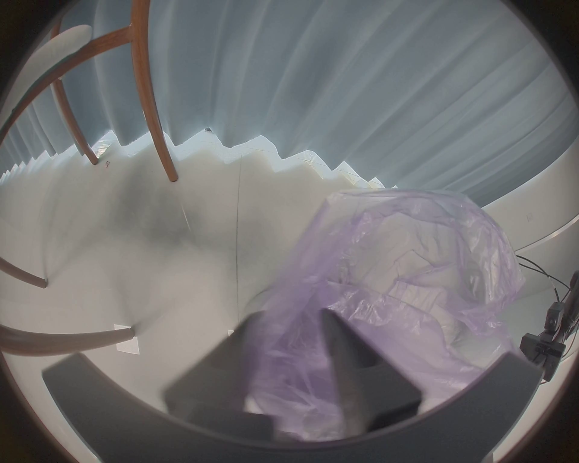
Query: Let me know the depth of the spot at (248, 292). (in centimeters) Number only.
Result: 37.0
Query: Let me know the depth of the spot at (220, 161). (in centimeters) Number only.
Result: 46.9
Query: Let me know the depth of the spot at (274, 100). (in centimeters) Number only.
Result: 39.3
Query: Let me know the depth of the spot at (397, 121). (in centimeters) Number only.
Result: 42.8
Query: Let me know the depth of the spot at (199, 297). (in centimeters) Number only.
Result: 32.1
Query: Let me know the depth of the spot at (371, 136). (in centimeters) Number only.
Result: 52.7
